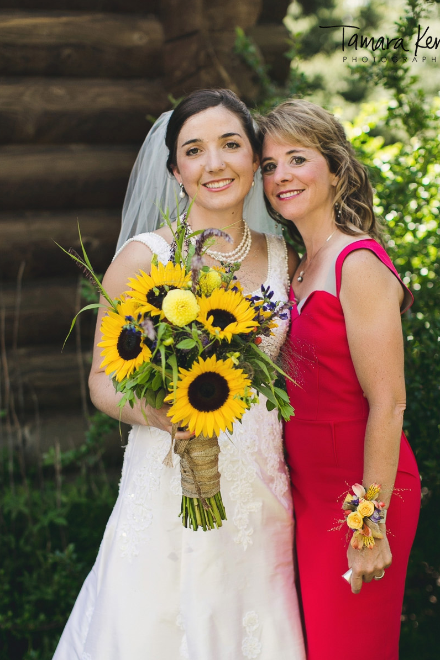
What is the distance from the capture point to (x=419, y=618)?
3.51 m

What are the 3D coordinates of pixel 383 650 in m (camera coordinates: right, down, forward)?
(0.57, 1.11, 2.23)

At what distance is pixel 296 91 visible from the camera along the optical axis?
3.80 m

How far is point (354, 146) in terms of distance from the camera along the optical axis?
3679 millimetres

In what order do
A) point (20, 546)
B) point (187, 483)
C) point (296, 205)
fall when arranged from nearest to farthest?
point (187, 483) → point (296, 205) → point (20, 546)

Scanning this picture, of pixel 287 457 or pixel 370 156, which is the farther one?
pixel 370 156

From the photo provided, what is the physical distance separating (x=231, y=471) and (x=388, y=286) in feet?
2.77

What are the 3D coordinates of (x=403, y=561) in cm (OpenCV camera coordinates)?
(64, 81, 227)

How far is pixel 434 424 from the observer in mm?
3045

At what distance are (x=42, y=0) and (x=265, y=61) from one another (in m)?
1.34

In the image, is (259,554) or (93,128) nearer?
(259,554)

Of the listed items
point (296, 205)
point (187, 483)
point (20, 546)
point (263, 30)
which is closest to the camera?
point (187, 483)

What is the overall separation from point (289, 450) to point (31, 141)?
2.49 m

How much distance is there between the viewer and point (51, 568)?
11.6ft

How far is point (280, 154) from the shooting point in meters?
2.53

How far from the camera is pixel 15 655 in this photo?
3.27 metres

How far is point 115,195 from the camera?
4.04 meters

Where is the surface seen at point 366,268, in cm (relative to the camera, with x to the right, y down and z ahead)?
(49, -21, 220)

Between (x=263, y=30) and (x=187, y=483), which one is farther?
(x=263, y=30)

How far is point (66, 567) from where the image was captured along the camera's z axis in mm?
3387

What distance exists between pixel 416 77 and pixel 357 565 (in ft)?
8.47

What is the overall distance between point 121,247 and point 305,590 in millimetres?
1455

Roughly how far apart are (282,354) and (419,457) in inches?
46.1
